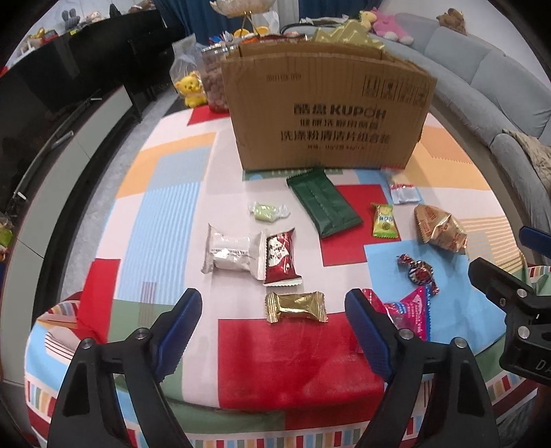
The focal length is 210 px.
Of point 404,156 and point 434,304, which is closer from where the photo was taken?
point 434,304

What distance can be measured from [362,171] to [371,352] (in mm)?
252

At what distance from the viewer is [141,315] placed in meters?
0.194

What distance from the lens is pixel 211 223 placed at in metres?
0.246

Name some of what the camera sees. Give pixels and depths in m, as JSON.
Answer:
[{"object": "patchwork tablecloth", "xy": [286, 362], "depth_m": 0.165}, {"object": "cardboard box", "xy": [327, 114], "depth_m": 0.196}]

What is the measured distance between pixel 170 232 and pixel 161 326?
19.2 centimetres

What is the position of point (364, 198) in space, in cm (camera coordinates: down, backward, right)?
(-4.5, -24.5, 11.4)

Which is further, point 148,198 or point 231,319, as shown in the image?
point 148,198

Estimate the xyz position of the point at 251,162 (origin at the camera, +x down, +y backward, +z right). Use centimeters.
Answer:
(-9.2, -25.9, -2.8)

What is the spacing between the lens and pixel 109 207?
879 mm

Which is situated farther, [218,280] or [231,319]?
[218,280]

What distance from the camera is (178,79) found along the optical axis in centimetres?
39.7

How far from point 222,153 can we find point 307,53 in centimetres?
20.8

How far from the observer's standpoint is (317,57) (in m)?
0.140

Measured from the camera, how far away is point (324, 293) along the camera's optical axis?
0.194 metres

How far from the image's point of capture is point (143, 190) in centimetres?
29.1

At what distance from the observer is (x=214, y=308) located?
0.195 m

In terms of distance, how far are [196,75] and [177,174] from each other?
291 mm
